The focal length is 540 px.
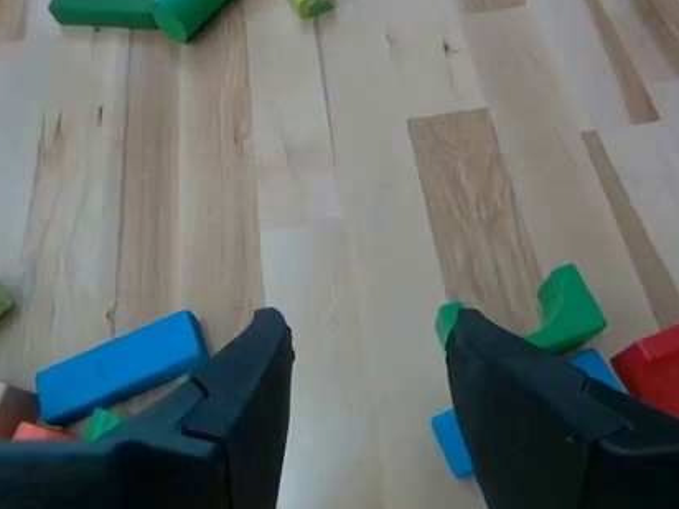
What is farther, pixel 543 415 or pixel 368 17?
pixel 368 17

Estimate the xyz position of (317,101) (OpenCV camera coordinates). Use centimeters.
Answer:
(-1.3, -9.0, 31.2)

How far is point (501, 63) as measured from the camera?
314 millimetres

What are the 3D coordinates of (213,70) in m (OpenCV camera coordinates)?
(-0.079, -0.115, 0.328)

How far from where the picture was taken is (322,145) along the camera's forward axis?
0.30 meters

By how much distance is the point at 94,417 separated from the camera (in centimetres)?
21.8

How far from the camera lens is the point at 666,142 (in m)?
0.28

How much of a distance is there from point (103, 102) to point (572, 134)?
0.906ft

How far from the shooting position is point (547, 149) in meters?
0.29

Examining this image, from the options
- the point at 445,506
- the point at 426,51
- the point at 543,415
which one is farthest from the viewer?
the point at 426,51

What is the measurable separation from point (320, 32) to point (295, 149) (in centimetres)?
9.0

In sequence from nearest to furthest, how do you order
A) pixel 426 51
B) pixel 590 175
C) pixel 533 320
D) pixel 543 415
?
pixel 543 415 < pixel 533 320 < pixel 590 175 < pixel 426 51

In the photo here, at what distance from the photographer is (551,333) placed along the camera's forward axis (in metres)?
0.23

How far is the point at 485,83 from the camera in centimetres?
30.9

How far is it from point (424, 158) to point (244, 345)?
0.732 ft

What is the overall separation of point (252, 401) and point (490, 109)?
0.27 meters

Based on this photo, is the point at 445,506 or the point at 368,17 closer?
the point at 445,506

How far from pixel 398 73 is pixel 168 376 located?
21.3cm

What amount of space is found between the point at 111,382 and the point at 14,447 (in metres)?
0.22

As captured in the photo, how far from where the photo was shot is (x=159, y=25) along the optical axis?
33.0 centimetres

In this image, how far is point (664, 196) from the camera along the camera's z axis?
272 millimetres

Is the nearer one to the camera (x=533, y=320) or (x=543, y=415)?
(x=543, y=415)

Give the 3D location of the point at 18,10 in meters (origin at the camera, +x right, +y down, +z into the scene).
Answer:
(-0.229, -0.174, 0.364)
